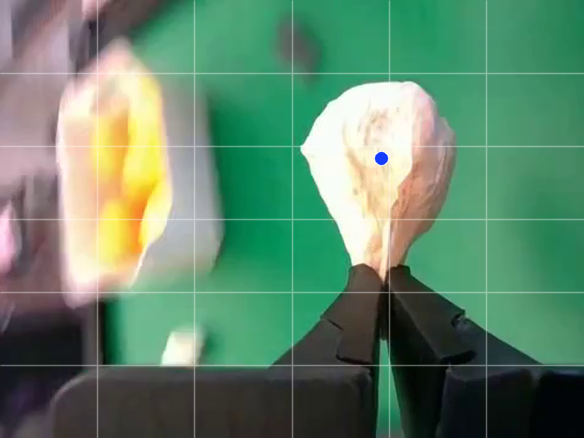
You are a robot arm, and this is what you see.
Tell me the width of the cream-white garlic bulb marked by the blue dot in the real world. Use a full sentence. A grasp on the cream-white garlic bulb marked by the blue dot requires a jaw opening of about 4 cm.
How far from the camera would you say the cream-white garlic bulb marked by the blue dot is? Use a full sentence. The camera is separated from the cream-white garlic bulb marked by the blue dot by 11 cm.
